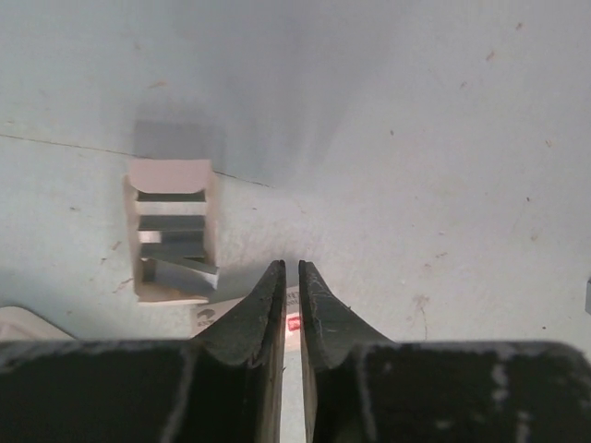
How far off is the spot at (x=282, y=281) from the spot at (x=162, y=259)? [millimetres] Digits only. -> 65
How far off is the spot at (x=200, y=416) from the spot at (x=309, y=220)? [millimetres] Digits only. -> 144
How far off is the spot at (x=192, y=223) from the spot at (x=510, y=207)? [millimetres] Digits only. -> 157
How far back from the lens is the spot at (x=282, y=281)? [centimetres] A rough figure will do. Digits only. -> 12
